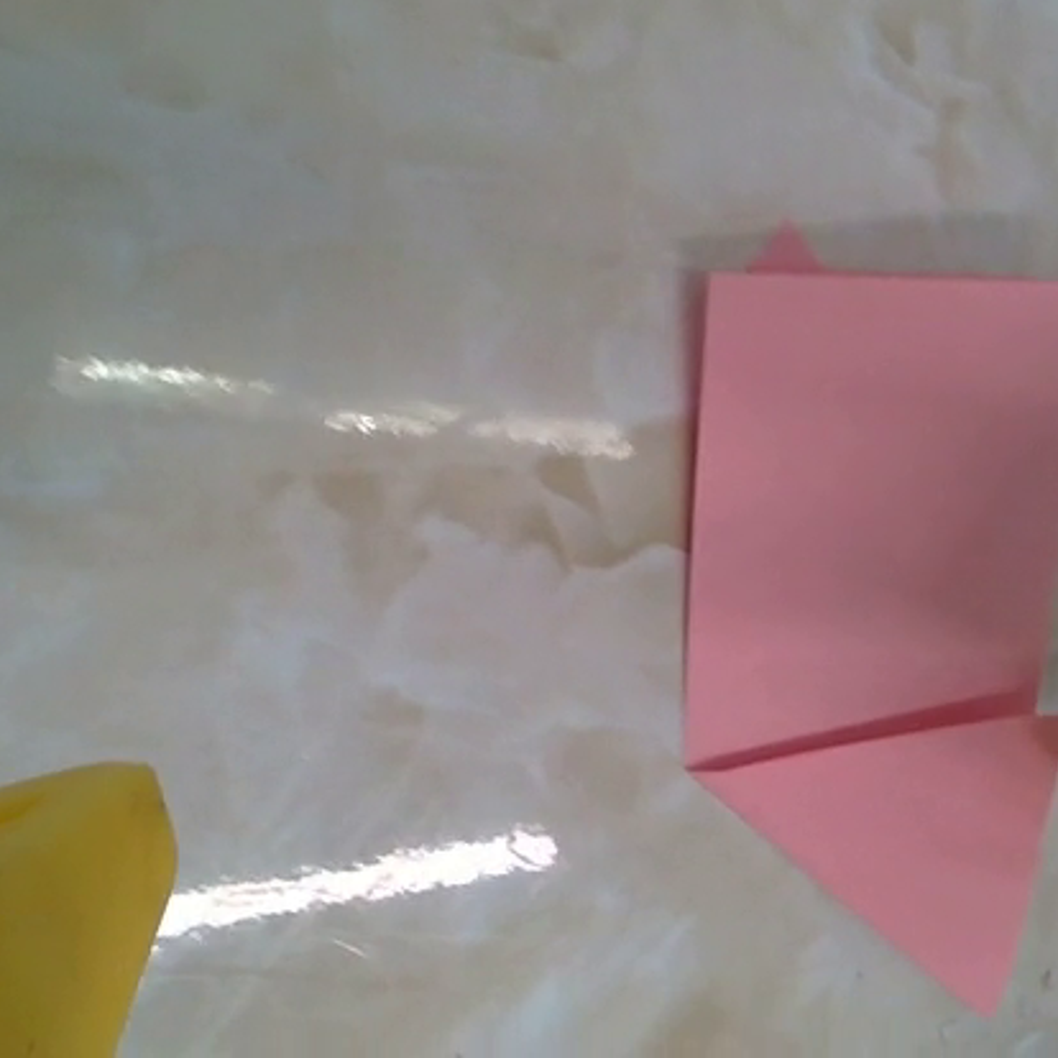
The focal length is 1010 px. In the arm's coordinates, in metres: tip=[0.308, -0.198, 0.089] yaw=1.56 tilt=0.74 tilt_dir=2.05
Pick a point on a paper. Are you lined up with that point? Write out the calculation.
Paper: at (888, 420)
Spot straight below the gripper: (350, 625)
Gap right in the picture ≈ 0.118 m
Gap up in the picture ≈ 0.024 m
Picture right, in the arm's axes = (cos(yaw), sin(yaw)) = (cos(1.56), sin(1.56)) = (0.011, 1.000)
Picture up, in the arm's axes = (-sin(yaw), cos(yaw)) = (-1.000, 0.011)
Move = gap right · picture right + gap up · picture up = 0.118 · (0.011, 1.000) + 0.024 · (-1.000, 0.011) = (-0.023, 0.118) m
Goal = tip + move = (0.308, -0.198) + (-0.023, 0.118) = (0.285, -0.080) m
Distance to move = √((-0.023)² + 0.118²) = 0.120 m
Lined up (within 0.02 m)? 0.120 ≥ 0.02, so no
